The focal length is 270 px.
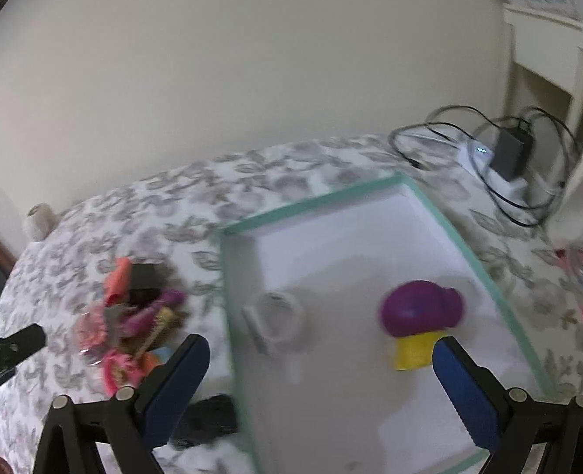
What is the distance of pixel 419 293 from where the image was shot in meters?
0.171

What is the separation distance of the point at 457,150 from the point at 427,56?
0.185 metres

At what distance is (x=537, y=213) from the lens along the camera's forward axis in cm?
25.5

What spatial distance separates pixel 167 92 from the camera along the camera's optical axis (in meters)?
0.432

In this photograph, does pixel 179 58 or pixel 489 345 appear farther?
pixel 179 58

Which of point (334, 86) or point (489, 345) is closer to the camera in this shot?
point (489, 345)

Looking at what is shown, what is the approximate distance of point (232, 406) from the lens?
178 millimetres

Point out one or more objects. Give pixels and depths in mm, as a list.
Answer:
- green-rimmed tray (314, 206): 308 mm
- white watch (274, 316): 247 mm
- purple mushroom toy (418, 311): 164 mm

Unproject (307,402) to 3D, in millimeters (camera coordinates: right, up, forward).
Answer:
(10, -132, 187)

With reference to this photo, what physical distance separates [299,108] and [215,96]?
0.526 ft

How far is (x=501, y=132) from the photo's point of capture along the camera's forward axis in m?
0.245

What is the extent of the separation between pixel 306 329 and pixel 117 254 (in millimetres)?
338

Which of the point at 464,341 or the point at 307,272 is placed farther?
the point at 307,272

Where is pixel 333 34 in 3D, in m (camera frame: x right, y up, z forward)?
(0.060, 0.343, 0.357)

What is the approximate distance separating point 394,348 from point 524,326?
13.8cm

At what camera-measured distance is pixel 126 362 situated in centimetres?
19.8

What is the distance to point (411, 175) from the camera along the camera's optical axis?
345 millimetres

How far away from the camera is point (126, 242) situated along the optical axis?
0.390 m
